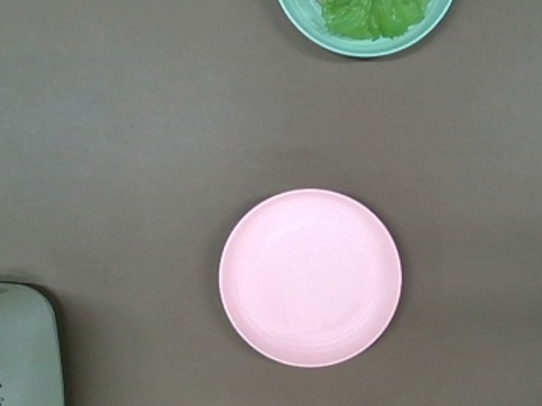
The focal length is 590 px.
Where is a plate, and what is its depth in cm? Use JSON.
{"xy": [309, 262], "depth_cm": 65.7}
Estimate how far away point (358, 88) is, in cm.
64.0
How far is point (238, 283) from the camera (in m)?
0.66
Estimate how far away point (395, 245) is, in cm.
65.6
